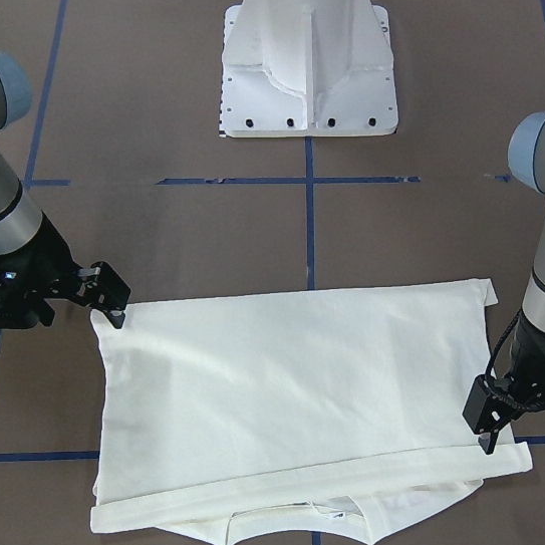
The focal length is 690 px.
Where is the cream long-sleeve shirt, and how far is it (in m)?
(228, 422), 0.829 m
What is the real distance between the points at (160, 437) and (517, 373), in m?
0.427
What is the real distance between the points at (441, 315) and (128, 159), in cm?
51.1
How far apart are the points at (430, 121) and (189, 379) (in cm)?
54.2
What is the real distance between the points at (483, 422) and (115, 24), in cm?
89.7
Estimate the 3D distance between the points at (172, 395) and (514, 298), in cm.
46.2
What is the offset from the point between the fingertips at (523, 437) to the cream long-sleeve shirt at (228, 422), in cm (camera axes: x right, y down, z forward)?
-33.5, -0.9, 7.8
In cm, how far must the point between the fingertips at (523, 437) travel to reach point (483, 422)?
9.0
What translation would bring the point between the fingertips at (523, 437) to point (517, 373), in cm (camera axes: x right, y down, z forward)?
-2.7, -7.1, -9.2
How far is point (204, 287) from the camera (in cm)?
91.7
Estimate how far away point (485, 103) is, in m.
1.072
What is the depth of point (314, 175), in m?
1.005
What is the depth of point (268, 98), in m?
1.041
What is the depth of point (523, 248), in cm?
97.0
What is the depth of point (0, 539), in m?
0.777
